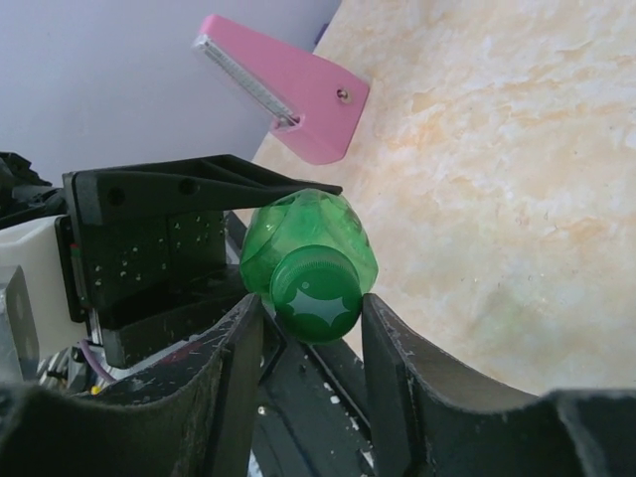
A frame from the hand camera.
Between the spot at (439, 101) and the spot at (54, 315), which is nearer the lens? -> the spot at (54, 315)
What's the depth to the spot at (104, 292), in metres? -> approximately 0.193 metres
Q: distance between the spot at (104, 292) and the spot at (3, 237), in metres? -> approximately 0.044 metres
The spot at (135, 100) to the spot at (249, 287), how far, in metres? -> approximately 0.602 metres
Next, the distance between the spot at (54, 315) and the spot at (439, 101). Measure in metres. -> approximately 0.378 metres
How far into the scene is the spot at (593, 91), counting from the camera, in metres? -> approximately 0.306 metres
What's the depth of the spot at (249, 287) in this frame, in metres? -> approximately 0.193 metres
